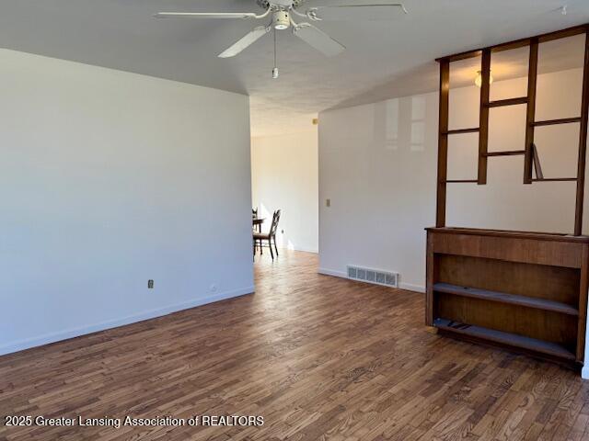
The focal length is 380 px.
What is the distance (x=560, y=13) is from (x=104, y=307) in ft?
15.0

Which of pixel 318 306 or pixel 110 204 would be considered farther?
pixel 318 306

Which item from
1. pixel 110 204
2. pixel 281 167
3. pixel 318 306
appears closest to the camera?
pixel 110 204

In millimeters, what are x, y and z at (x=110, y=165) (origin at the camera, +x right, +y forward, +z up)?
(-1848, 3869, 551)

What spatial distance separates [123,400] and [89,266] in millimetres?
1637

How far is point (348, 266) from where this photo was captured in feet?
19.5

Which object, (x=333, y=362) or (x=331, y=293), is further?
(x=331, y=293)

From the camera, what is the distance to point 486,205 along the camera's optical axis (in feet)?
14.7

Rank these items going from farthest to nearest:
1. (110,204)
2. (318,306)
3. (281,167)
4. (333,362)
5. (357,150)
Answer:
(281,167) > (357,150) > (318,306) > (110,204) > (333,362)

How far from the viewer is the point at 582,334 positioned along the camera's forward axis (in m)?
2.84

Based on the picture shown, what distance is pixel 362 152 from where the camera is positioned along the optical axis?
5680mm

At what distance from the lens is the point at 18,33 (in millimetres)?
2867

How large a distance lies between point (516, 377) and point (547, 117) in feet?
8.84

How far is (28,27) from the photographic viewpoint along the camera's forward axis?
2752 mm

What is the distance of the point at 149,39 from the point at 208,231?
2315 mm

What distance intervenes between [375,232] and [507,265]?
90.2 inches

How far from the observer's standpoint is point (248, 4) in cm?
243

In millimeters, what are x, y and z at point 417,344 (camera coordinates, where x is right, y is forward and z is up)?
(1095, 3426, -1111)

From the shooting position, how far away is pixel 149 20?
2658 mm

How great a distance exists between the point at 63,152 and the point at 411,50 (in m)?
3.28

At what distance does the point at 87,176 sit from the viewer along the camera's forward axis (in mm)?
3723

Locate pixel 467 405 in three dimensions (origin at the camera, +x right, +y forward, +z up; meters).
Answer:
(1.11, 2.47, -1.19)

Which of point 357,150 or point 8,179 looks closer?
point 8,179
